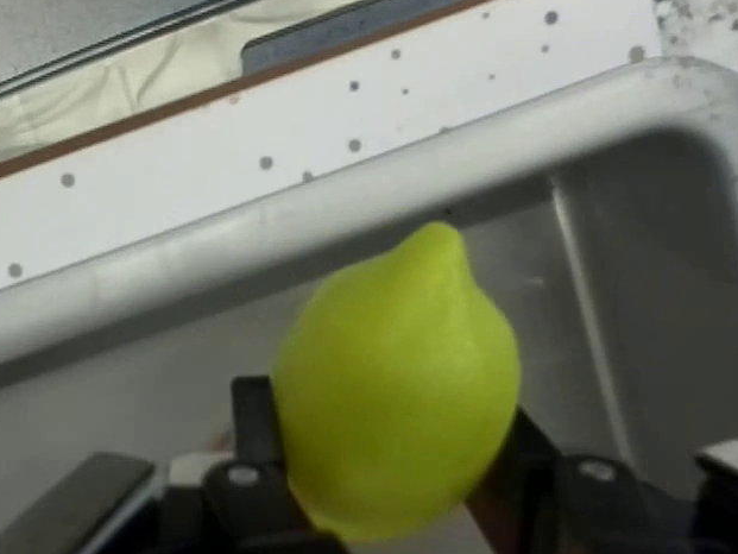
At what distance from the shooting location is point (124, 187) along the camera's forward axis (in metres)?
0.186

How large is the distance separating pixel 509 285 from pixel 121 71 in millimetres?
166

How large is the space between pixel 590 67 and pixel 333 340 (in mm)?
79

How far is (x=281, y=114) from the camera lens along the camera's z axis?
0.185 meters

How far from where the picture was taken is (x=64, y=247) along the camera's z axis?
186mm

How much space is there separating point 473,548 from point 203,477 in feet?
0.493

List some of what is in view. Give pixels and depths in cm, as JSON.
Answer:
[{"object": "sink", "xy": [183, 260], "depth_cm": 19.0}, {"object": "lemon toy", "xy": [403, 385], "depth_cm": 13.6}]

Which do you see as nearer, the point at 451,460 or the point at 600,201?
the point at 451,460

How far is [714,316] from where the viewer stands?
190 mm

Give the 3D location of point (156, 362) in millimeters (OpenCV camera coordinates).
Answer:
(-61, 24, 243)

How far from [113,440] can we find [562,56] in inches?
6.09

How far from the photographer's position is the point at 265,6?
313 mm

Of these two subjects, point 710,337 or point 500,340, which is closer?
point 500,340

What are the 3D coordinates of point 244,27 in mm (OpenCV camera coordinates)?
(-45, -88, 312)

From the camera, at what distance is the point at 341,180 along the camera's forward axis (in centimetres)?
19.1

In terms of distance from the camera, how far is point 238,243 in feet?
0.627

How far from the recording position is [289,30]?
1.012ft
